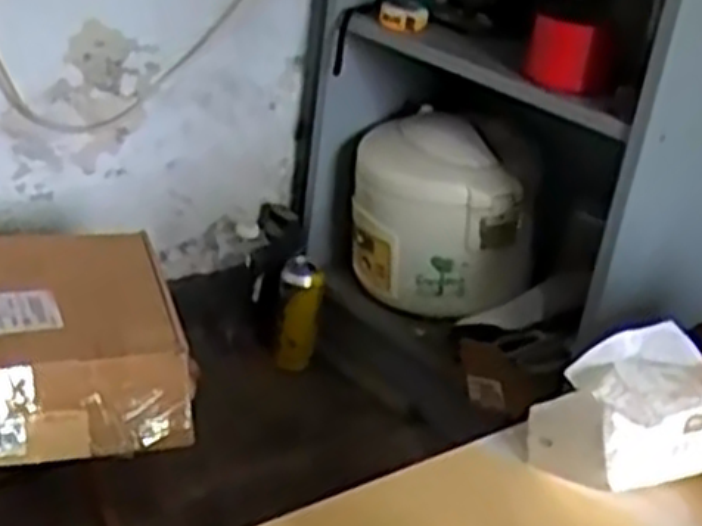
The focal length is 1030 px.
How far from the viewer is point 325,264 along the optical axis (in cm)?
145.5

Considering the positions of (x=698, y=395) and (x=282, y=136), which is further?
(x=282, y=136)

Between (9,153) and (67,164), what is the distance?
2.73 inches

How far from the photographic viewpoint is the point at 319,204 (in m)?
1.414

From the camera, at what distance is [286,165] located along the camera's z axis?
4.608 ft

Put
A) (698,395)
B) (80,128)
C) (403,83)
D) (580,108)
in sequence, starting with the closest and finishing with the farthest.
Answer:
1. (698,395)
2. (580,108)
3. (80,128)
4. (403,83)

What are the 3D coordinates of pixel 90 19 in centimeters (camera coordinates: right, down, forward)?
(-29.8, -27.9, 117.5)

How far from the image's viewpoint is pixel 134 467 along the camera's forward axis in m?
1.209

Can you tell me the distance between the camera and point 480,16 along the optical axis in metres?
1.301

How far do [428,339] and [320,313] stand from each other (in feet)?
0.561

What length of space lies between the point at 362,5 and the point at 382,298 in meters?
0.371

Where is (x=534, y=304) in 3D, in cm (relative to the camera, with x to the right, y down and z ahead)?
(23.5, 5.3, 133.5)

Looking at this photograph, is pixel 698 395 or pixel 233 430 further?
pixel 233 430

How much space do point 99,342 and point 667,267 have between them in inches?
25.45

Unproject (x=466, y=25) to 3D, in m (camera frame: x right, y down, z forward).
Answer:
(0.141, -0.290, 1.269)

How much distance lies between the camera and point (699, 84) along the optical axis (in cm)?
105.2

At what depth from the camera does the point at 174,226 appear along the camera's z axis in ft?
4.449

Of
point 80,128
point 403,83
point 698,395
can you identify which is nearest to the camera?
point 698,395

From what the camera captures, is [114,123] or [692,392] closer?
[692,392]

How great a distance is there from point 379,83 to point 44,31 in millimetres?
428

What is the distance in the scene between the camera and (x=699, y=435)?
0.673 metres

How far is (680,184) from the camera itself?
111.5 cm

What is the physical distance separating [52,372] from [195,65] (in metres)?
0.530
